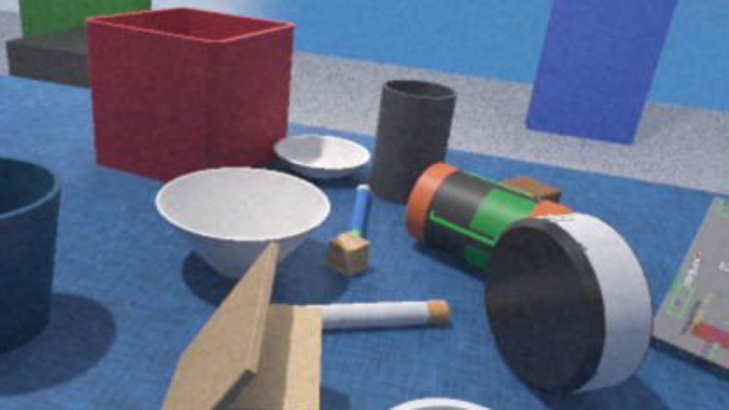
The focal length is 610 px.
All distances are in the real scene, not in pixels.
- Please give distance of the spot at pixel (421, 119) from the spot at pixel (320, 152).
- 13.5 centimetres
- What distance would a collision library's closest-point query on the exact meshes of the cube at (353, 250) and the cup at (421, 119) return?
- 10.3 centimetres
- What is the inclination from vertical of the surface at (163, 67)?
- 0°
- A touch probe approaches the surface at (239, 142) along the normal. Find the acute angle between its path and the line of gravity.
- 90°
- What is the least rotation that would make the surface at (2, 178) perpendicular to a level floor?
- 9°
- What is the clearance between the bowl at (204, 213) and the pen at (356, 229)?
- 4.3 centimetres
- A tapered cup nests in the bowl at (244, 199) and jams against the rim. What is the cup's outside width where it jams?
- 10.1 centimetres
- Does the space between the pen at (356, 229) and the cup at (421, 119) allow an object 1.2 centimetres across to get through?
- no
